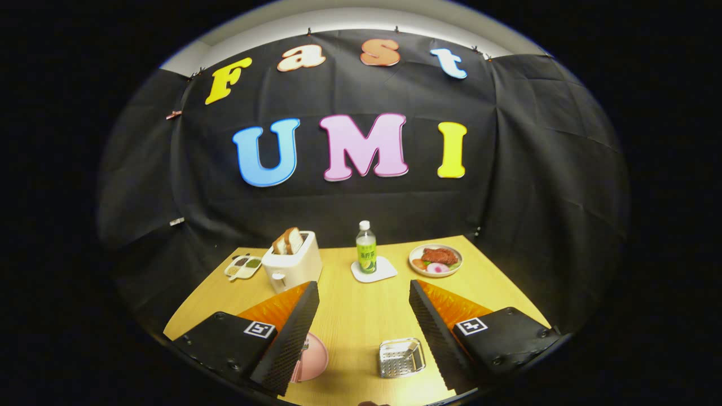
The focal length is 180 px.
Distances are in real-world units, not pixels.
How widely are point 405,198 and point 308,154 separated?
0.460 metres

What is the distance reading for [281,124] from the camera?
0.630 m

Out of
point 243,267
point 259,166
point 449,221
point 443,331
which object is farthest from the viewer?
point 449,221

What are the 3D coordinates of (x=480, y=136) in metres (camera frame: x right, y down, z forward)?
(0.567, -0.418, 0.715)

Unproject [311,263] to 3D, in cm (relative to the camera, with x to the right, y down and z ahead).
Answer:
(-17.1, 19.0, 54.4)

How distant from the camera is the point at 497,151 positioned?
29.23 inches

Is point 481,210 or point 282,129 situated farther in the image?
point 481,210

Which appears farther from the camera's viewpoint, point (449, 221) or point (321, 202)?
point (449, 221)

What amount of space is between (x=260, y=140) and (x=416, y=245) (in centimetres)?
87.6

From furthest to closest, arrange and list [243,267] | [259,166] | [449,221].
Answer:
1. [449,221]
2. [259,166]
3. [243,267]

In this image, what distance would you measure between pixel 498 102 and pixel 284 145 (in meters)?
1.118

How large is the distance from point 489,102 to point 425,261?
0.982 meters

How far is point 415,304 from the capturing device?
0.408ft

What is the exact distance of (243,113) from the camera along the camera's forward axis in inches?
23.11

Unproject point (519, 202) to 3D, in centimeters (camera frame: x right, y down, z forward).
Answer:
(75.3, -4.4, 67.4)

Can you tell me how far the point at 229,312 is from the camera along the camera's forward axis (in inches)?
14.14

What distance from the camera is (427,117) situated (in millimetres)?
671

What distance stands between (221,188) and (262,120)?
0.426 metres

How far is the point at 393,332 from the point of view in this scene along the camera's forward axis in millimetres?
340

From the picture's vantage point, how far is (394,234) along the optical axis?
0.846 meters

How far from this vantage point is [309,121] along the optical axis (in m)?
0.640

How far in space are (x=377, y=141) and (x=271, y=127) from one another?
17.82 inches

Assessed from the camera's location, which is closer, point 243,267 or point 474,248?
point 243,267
